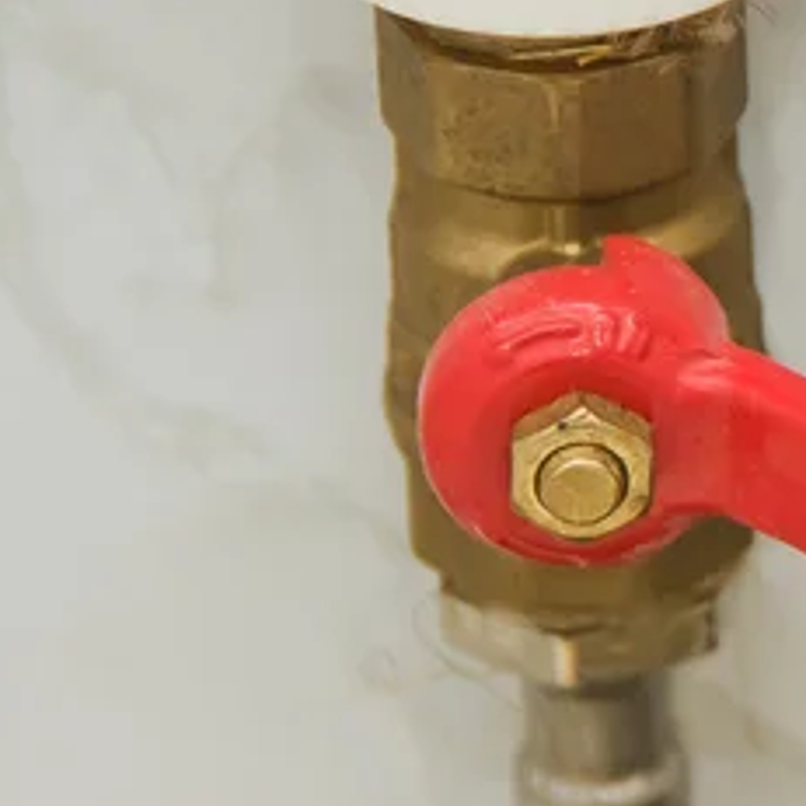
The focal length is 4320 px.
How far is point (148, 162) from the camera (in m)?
0.333
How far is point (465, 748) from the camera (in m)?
0.362
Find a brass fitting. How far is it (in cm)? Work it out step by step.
Pixel: (539, 211)
Opposite edges: (560, 43), (573, 678)
Apparent size = √((573 − 560)² + (678 − 43)²) = 635 px
Actual size ≈ 4.5 cm
Distance from the camera = focal length × actual size ÷ apparent size = 4320 × 4.5 ÷ 635 = 30.6 cm
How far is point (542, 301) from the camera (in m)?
0.296
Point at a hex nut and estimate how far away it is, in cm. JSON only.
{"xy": [580, 469], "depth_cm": 29.7}
